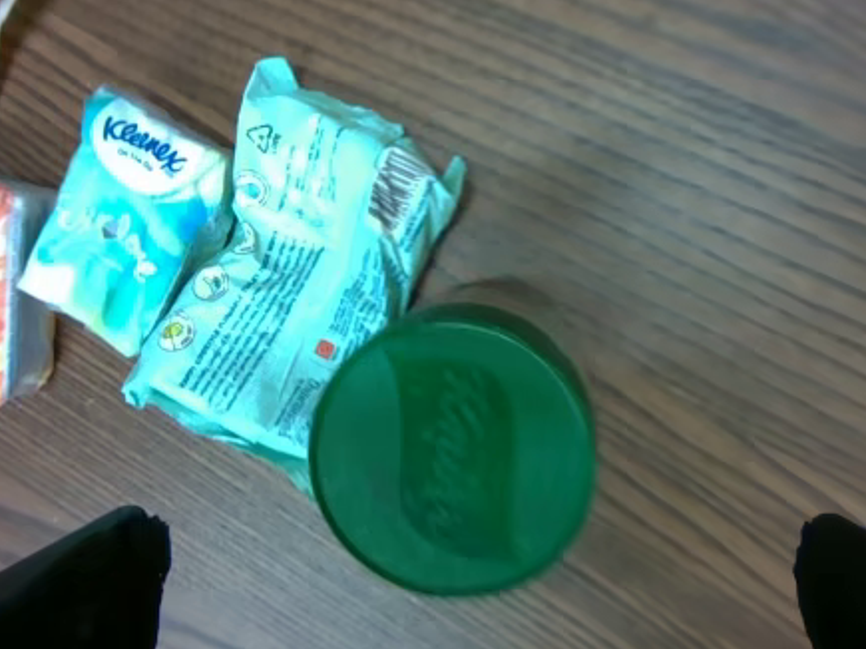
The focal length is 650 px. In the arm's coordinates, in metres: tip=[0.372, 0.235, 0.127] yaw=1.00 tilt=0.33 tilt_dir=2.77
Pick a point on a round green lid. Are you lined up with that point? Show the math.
Round green lid: at (452, 456)
Spot straight below the gripper: (509, 443)
Gap right in the image ~ -0.013 m
Gap up in the image ~ -0.004 m
Image right, in the arm's axes = (cos(yaw), sin(yaw)) = (cos(1.00), sin(1.00)) = (0.540, 0.841)
Image up, in the arm's axes = (-sin(yaw), cos(yaw)) = (-0.841, 0.540)
Move = gap right * image right + gap up * image up = -0.013 * (0.540, 0.841) + (-0.004) * (-0.841, 0.540) = (-0.004, -0.013) m
Goal = tip + move = (0.372, 0.235) + (-0.004, -0.013) = (0.368, 0.222) m
Length of the move = sqrt((-0.004)**2 + (-0.013)**2) = 0.014 m
Lined up (within 0.02 m)? 0.014 < 0.02, so yes
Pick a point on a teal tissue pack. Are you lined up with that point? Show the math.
Teal tissue pack: at (138, 221)
Spot straight below the gripper: (509, 443)
Gap right in the image ~ -0.121 m
Gap up in the image ~ 0.050 m
Image right, in the arm's axes = (cos(yaw), sin(yaw)) = (cos(1.00), sin(1.00)) = (0.540, 0.841)
Image up, in the arm's axes = (-sin(yaw), cos(yaw)) = (-0.841, 0.540)
Move = gap right * image right + gap up * image up = -0.121 * (0.540, 0.841) + 0.050 * (-0.841, 0.540) = (-0.107, -0.075) m
Goal = tip + move = (0.372, 0.235) + (-0.107, -0.075) = (0.265, 0.160) m
Length of the move = sqrt((-0.107)**2 + (-0.075)**2) = 0.131 m
Lined up (within 0.02 m)? 0.131 >= 0.02, so no
